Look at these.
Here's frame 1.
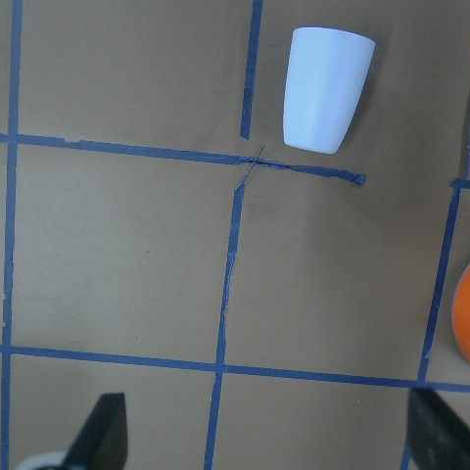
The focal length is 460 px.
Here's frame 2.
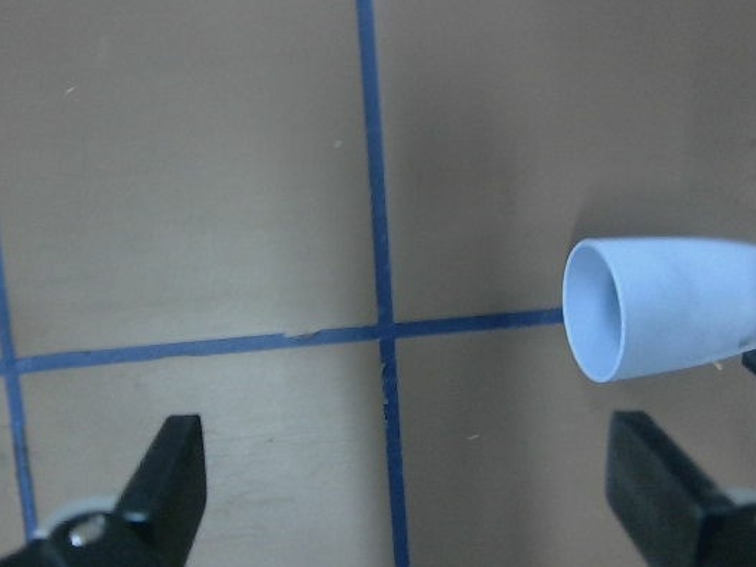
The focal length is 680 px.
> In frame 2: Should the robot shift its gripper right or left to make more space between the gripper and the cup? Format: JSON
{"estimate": "left"}
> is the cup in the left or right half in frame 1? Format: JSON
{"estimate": "right"}
